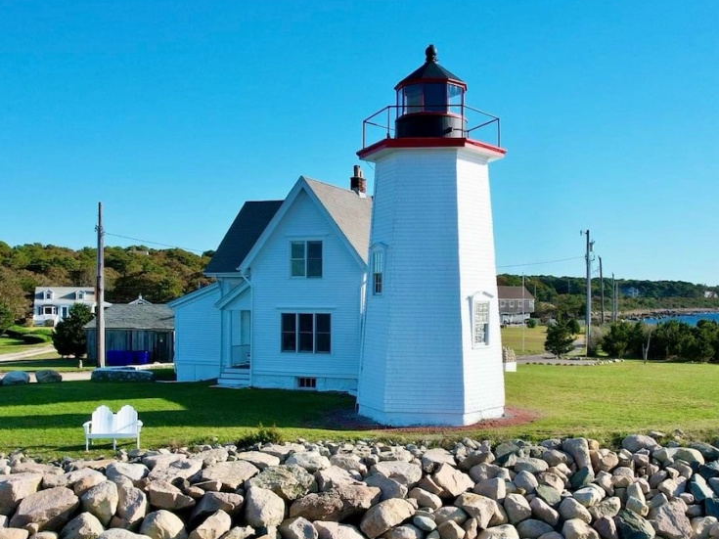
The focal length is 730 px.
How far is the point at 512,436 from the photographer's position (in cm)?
1095

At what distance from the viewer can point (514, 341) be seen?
43709 mm

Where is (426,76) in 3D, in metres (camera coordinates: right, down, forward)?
(1.37, -3.87, 14.87)

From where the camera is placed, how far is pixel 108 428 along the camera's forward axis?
1043cm

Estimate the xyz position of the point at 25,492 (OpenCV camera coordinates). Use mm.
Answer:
(-3476, 2336, 7759)

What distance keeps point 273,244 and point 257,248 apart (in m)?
0.46

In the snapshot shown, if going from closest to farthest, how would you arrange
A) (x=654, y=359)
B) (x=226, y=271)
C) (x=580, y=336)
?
1. (x=226, y=271)
2. (x=654, y=359)
3. (x=580, y=336)

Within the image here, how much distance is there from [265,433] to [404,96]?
7.72 m

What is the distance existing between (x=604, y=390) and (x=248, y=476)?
39.5 ft

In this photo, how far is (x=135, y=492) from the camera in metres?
7.80

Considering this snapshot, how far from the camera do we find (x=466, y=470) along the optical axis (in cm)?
953

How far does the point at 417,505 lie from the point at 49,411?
30.9 ft

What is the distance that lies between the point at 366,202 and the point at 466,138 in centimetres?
805

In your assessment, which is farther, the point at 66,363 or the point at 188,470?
the point at 66,363

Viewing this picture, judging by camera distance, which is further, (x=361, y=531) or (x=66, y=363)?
(x=66, y=363)

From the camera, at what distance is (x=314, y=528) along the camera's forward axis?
7.83 meters

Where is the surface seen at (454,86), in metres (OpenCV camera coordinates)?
(1.94, -3.71, 14.99)

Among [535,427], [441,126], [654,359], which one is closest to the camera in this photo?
[535,427]

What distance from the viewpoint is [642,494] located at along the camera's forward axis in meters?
9.03

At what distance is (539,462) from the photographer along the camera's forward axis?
31.2 ft

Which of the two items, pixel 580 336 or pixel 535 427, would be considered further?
pixel 580 336

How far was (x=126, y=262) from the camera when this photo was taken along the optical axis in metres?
72.9

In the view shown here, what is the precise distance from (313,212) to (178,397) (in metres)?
5.83
